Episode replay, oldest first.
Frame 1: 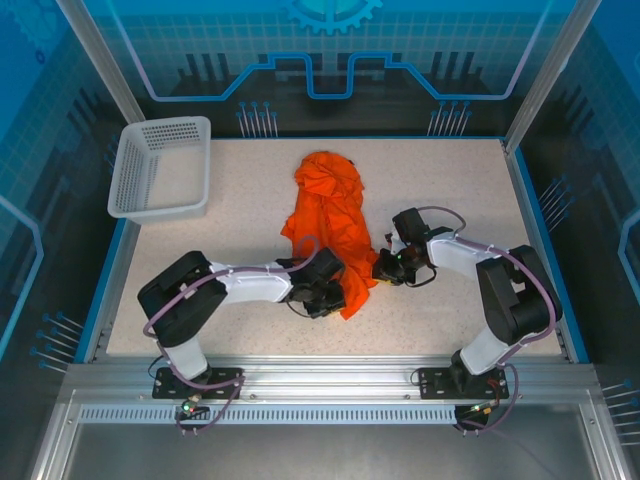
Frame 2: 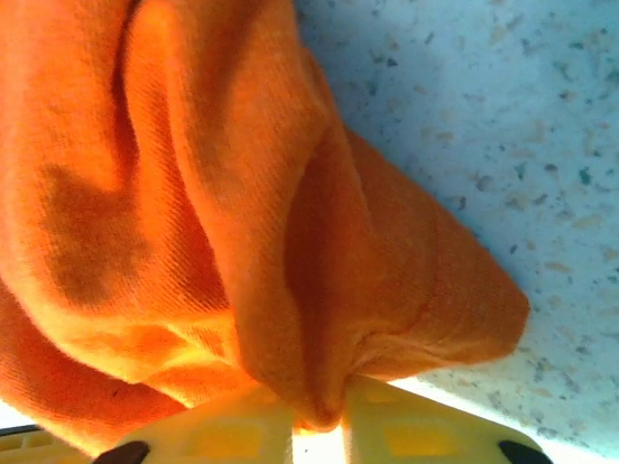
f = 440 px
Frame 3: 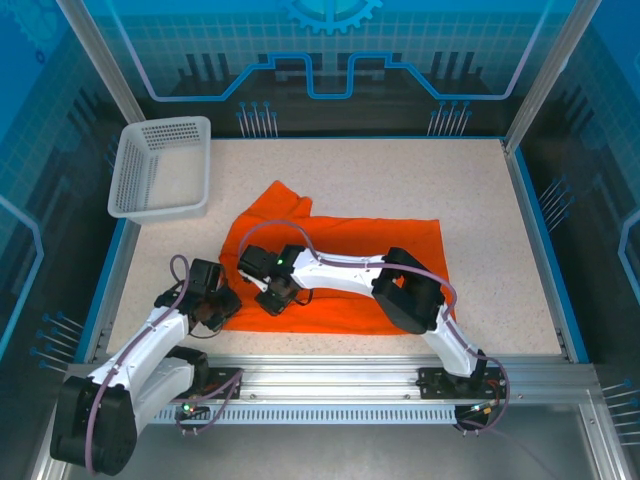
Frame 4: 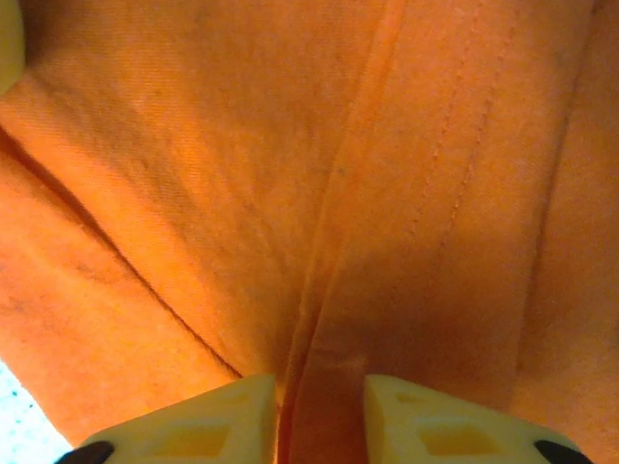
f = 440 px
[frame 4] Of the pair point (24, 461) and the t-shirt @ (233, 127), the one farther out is point (24, 461).
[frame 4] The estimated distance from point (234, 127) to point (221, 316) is 4.3cm.
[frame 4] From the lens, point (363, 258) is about 9.2cm away.
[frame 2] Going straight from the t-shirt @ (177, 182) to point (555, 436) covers 8.6cm.
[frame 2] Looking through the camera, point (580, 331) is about 7.4cm away.
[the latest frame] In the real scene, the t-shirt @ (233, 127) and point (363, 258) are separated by 3.9cm, point to point.
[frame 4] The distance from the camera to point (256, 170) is 9.4cm.
